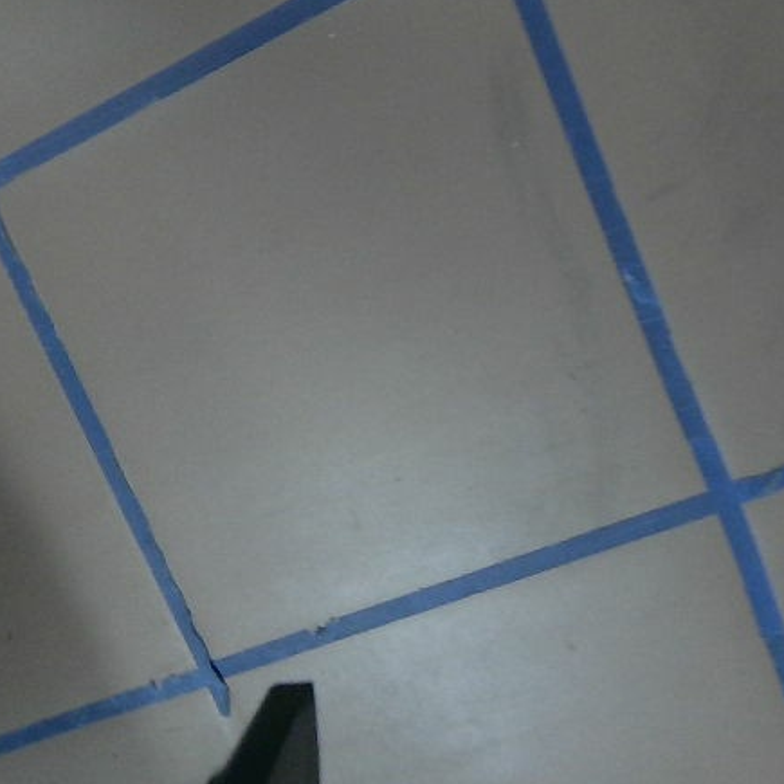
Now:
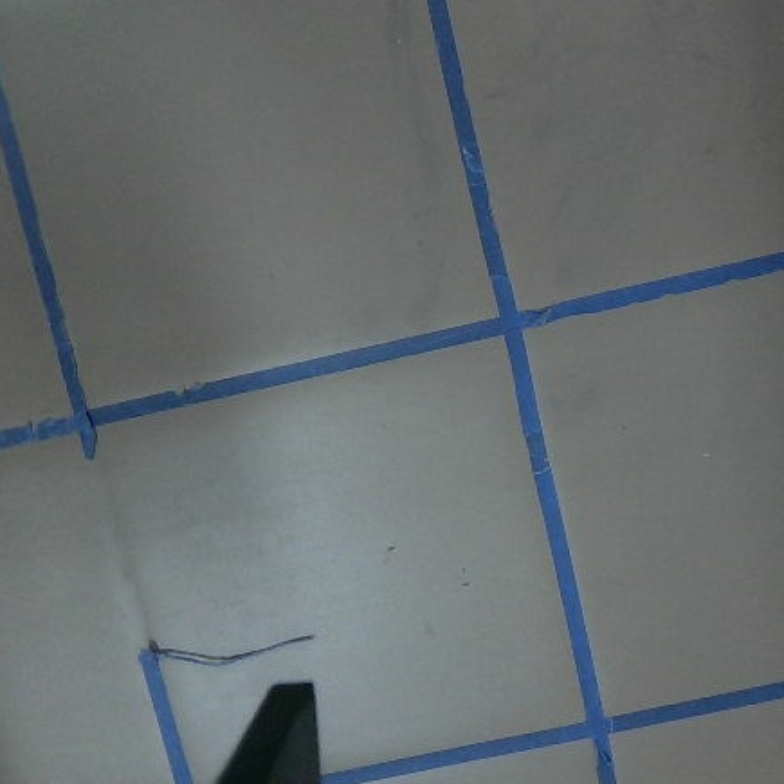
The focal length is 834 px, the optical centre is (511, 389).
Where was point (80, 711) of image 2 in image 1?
out of view
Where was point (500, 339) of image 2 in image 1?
[712, 520]
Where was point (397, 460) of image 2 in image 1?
[596, 686]
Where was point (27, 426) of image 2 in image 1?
[151, 685]
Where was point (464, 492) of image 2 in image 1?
[691, 719]
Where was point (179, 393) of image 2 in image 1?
[313, 632]
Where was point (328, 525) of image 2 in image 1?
[521, 770]
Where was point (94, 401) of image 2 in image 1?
[218, 651]
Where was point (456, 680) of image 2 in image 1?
out of view
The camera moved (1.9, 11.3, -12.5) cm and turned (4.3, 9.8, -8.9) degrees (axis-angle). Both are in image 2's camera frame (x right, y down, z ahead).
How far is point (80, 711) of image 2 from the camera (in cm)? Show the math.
Same point in image 1: out of view, so can't triangulate
Depth ≈ 48.9 cm
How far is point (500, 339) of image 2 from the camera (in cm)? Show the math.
Same point in image 1: (712, 520)
Lens distortion: small
Without the rotation = (712, 520) rotated by (-4.3, -9.8, 8.9) degrees = (541, 599)
Disparity in y = 599 - 339 = 260 px
Pixels from centre = 599 - 389 = 210 px
Depth = (focal length * move down - pixels from centre * move ahead) / disparity = (834 * 11.3 - 210 * (-12.5)) / 260 = (9424.2 - (-2625)) / 260 = 12049.2 / 260 = 46.3 cm
